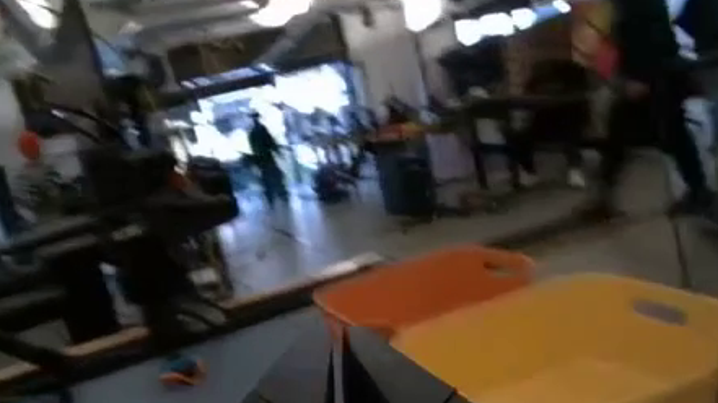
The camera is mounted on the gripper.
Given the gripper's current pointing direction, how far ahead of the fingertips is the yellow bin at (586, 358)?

297 millimeters

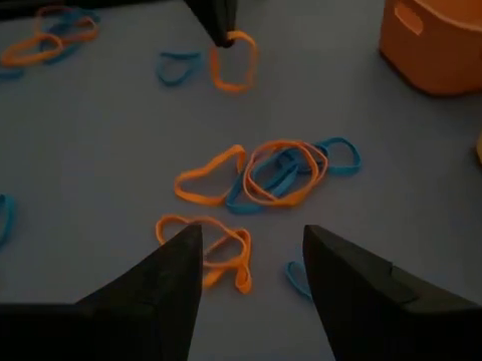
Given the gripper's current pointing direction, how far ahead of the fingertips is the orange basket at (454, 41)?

209 millimeters

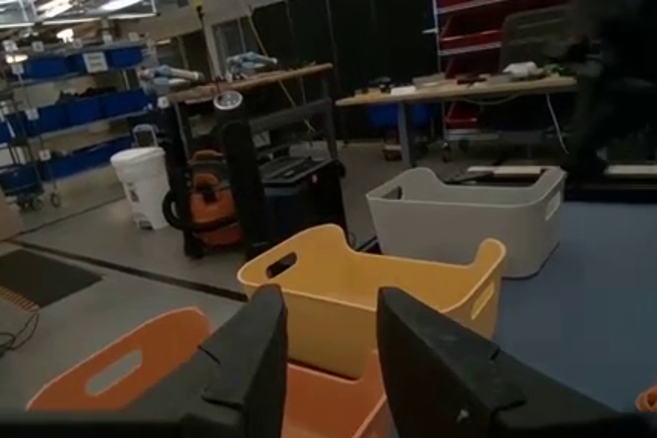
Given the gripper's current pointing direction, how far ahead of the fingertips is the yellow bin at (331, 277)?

375 millimeters

